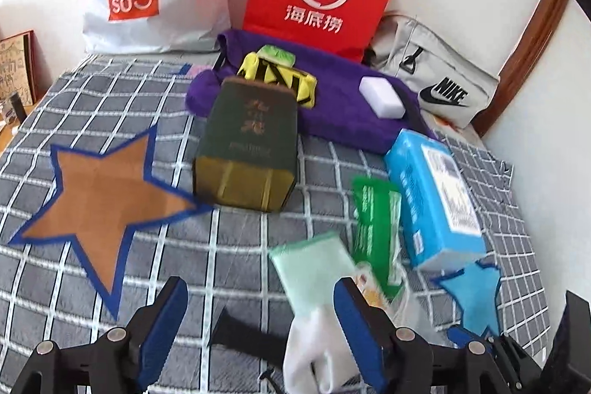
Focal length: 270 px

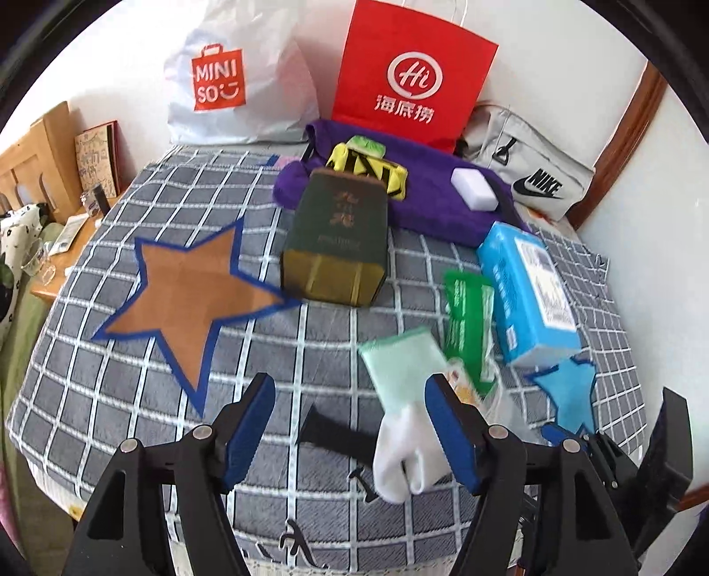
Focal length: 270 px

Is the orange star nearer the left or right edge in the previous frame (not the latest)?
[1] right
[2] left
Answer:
2
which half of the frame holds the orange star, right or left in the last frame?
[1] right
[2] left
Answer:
2
